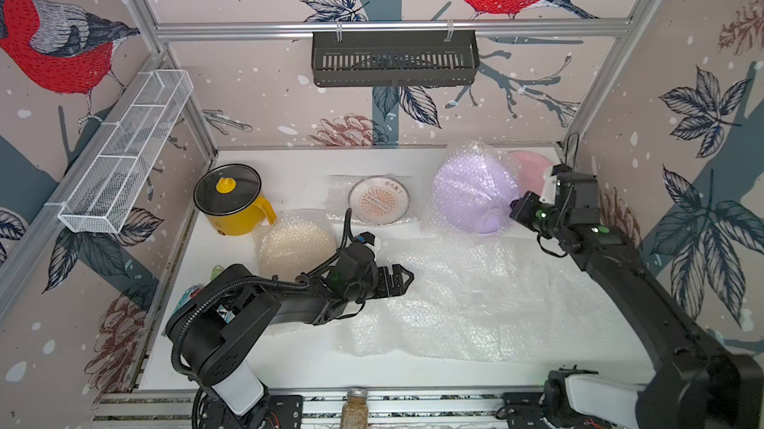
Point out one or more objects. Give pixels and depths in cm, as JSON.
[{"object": "black hanging wire basket", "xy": [352, 60], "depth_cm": 108.2}, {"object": "spice jar with granules", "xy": [354, 416], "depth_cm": 70.5}, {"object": "yellow pot with black lid", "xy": [228, 194], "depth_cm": 95.3}, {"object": "white wire mesh shelf", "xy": [103, 202], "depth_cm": 70.7}]
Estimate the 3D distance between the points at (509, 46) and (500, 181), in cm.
40.6
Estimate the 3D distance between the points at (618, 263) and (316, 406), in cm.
63.8
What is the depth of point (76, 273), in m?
0.724
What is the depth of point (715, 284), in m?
0.716
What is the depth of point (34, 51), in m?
0.644
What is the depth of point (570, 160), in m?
1.252
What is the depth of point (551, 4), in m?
0.932
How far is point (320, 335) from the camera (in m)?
0.841
